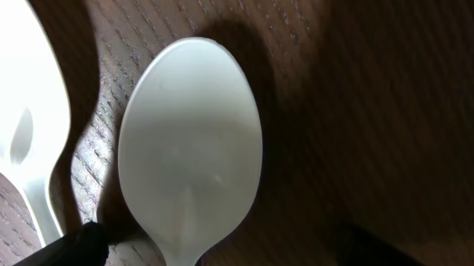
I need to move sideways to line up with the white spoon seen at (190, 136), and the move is 6 mm left.
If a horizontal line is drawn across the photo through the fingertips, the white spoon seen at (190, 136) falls above it.
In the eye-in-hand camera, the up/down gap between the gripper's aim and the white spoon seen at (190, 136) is 37 mm up.
